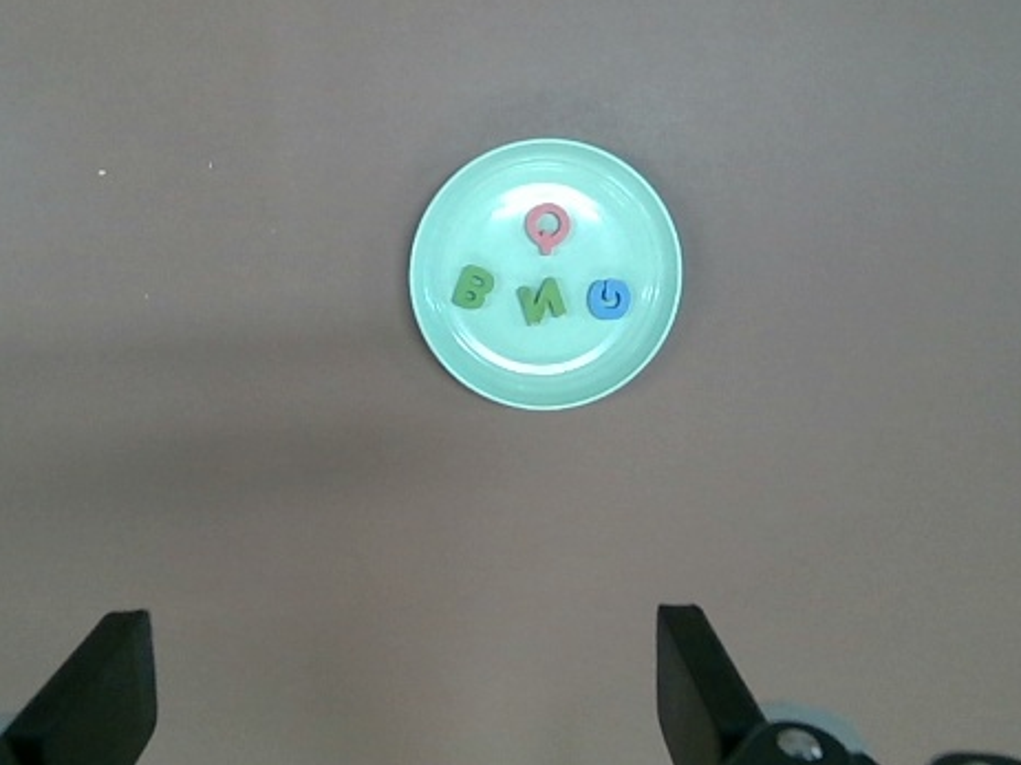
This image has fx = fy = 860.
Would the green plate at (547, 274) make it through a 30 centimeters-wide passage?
yes

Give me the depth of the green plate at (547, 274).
Depth: 0.638 meters.

